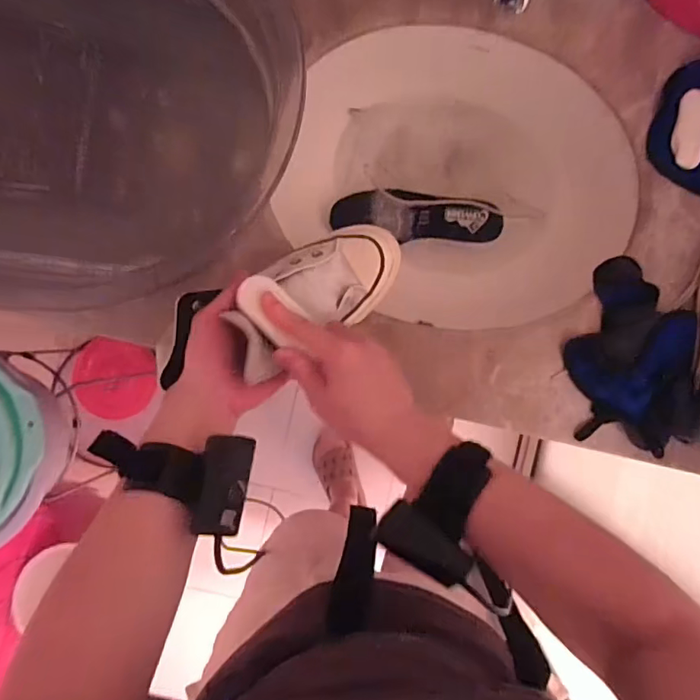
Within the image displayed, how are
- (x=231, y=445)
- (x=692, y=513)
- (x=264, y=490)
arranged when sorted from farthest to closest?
(x=264, y=490) > (x=692, y=513) > (x=231, y=445)

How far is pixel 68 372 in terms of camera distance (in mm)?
1350

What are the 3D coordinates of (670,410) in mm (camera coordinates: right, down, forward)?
(335, 63, 494)

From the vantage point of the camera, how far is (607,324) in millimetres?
524

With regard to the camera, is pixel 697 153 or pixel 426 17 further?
pixel 426 17

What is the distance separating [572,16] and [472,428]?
0.485 meters

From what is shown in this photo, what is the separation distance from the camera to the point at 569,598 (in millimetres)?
320

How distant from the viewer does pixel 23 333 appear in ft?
4.289

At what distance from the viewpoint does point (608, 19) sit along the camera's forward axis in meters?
0.537

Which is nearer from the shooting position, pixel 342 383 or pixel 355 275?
pixel 342 383

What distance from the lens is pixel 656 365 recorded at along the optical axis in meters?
0.494

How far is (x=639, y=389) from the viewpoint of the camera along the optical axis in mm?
503

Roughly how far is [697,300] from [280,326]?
17.40 inches

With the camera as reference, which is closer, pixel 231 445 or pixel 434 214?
pixel 231 445

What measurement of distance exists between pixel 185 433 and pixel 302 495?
98.1cm

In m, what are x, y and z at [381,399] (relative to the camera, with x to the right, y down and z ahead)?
(0.027, 0.039, 0.397)

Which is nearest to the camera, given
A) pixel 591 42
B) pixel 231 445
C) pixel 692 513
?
pixel 231 445

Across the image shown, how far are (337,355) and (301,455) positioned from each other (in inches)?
38.85

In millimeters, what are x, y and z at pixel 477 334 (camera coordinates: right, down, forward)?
(142, -18, 535)

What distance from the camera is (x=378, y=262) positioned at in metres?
0.493

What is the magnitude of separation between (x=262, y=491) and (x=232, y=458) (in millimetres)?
986

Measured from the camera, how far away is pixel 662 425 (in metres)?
0.501

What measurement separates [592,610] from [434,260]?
0.563 m
